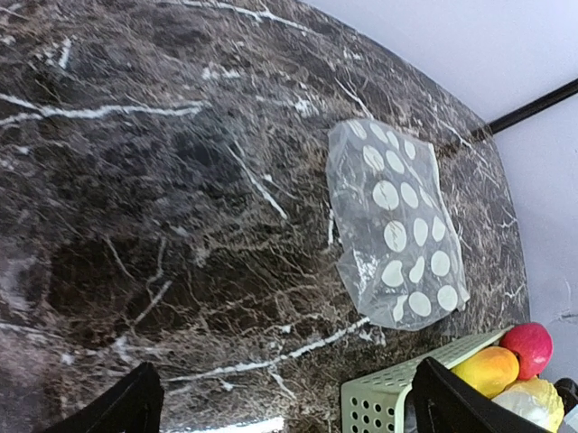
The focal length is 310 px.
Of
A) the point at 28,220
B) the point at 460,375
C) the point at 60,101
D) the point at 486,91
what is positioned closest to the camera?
the point at 28,220

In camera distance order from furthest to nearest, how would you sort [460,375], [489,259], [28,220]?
[489,259] > [460,375] > [28,220]

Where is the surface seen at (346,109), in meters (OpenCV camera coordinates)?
(0.086, -0.143, 0.386)

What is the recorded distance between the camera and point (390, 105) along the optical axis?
1.482 feet

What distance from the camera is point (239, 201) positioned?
270mm

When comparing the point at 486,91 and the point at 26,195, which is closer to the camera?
the point at 26,195

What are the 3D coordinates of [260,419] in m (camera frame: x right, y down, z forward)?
(-0.017, 0.169, 0.221)

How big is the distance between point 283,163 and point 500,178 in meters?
0.685

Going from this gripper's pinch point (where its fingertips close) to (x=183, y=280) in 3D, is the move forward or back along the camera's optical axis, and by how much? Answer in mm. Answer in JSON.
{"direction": "forward", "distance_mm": 134}

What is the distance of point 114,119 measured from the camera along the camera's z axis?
230 mm

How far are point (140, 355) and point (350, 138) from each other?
29.1 centimetres

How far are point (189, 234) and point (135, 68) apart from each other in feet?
0.561

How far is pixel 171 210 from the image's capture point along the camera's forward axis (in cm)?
23.7

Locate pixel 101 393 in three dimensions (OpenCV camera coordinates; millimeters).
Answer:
(-127, 125, 169)

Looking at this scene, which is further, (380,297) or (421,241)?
(421,241)

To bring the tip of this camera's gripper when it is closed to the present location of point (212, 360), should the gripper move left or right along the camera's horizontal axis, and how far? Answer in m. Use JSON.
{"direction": "left", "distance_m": 0.055}

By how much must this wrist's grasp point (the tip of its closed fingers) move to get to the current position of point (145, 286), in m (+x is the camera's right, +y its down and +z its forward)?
(-0.102, -0.003, 0.118)

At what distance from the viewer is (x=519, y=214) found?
0.712 m

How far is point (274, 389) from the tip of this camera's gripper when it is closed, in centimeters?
17.0

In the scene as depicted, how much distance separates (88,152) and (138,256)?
9.5cm

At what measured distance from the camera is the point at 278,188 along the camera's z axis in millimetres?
295

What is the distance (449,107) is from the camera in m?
0.597

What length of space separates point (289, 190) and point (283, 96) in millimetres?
116

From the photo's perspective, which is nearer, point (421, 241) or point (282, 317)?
point (282, 317)

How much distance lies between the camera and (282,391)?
0.782ft

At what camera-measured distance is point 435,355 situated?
30.1cm

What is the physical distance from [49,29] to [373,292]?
0.418 metres
